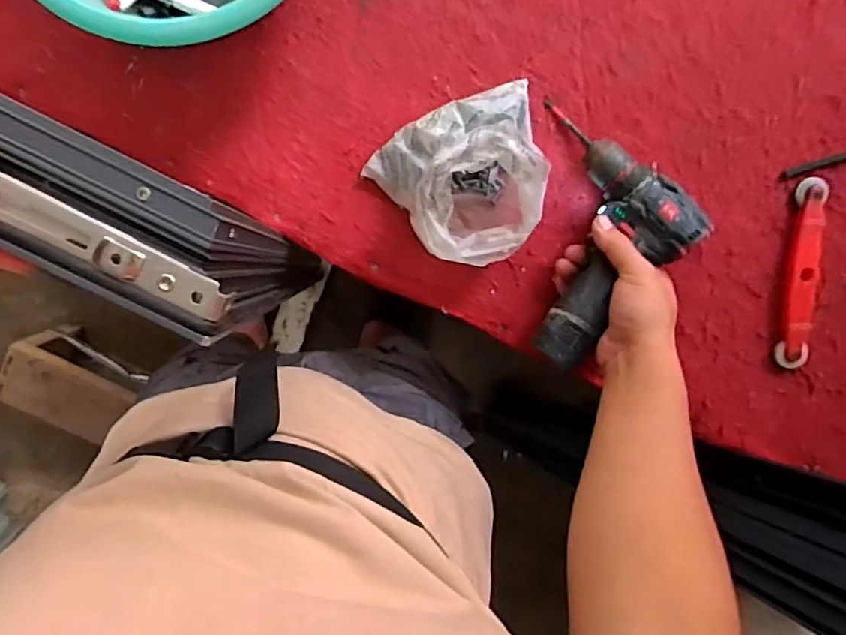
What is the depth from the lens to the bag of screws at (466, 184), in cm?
55.7
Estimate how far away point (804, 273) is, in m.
0.591
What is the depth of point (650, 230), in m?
0.528
